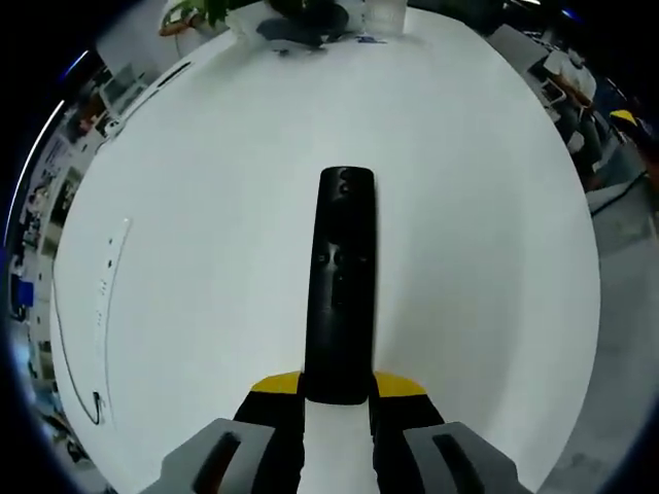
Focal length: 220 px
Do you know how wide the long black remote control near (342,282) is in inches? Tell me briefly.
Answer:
The long black remote control near (342,282) is approximately 1.4 inches in width.
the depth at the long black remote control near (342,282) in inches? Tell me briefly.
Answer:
The range from the camera to the long black remote control near (342,282) is 4.6 inches.
